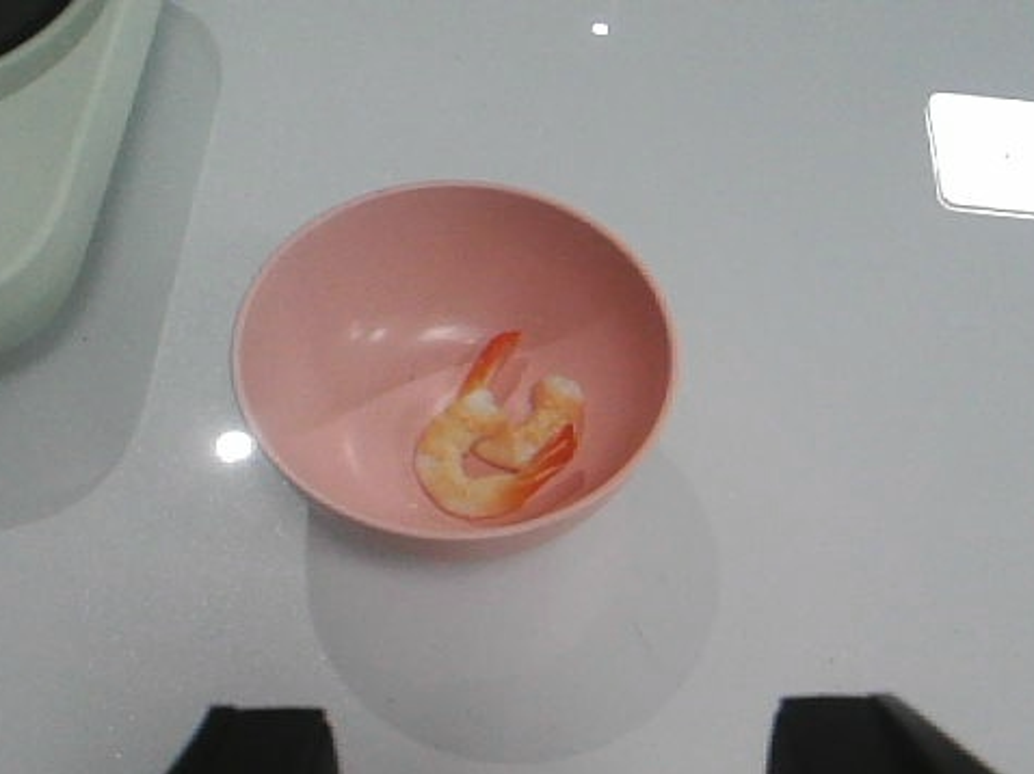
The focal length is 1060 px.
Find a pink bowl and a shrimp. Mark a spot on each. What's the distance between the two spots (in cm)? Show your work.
Pink bowl: at (373, 308), depth ~ 36.4 cm
Shrimp: at (474, 416), depth ~ 35.6 cm
Offset across the image ~ 5.1 cm
Depth offset = 36.4 - 35.6 = 0.8 cm
Straight-line distance = sqrt(offset across the image**2 + depth offset**2) = sqrt(5.1**2 + 0.8**2) = 5.2 cm
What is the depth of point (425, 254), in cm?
36.3
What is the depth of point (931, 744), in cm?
9.6
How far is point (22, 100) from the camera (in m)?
0.360
